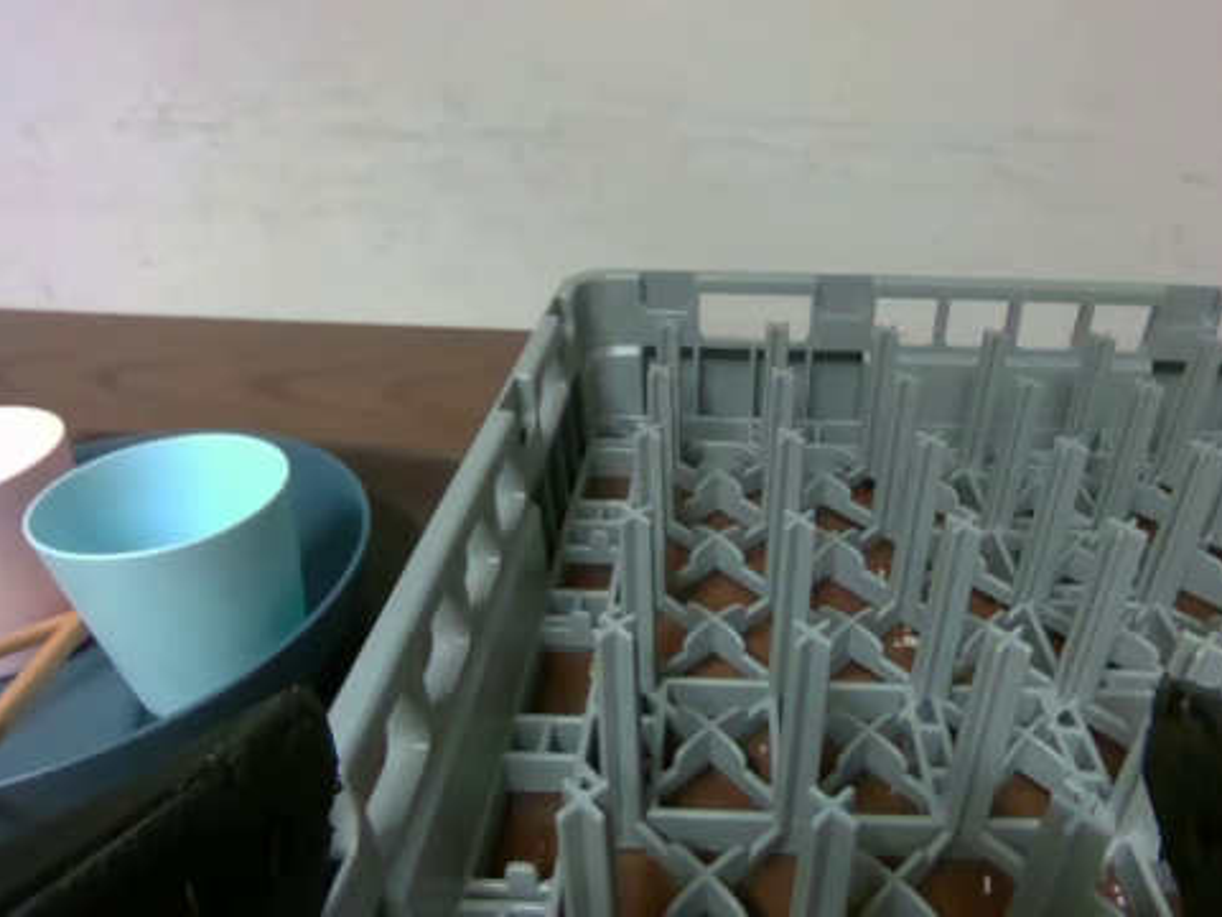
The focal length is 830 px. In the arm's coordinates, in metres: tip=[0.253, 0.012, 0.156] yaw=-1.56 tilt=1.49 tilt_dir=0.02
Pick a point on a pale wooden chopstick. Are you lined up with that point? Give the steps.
Pale wooden chopstick: pixel (29, 686)
Where the gripper would land, going straight down: below the image
Offset right in the image ≈ -0.213 m
Offset up in the image ≈ 0.114 m
Image right, in the arm's axes = (cos(yaw), sin(yaw)) = (cos(-1.56), sin(-1.56)) = (0.011, -1.000)
Image up, in the arm's axes = (-sin(yaw), cos(yaw)) = (1.000, 0.011)
Move = offset right × image right + offset up × image up = -0.213 × (0.011, -1.000) + 0.114 × (1.000, 0.011) = (0.112, 0.214) m
Target = tip + move = (0.253, 0.012) + (0.112, 0.214) = (0.365, 0.226) m
Length of the move = √(0.112² + 0.214²) = 0.242 m
Lined up (within 0.02 m)? 0.242 ≥ 0.02, so no
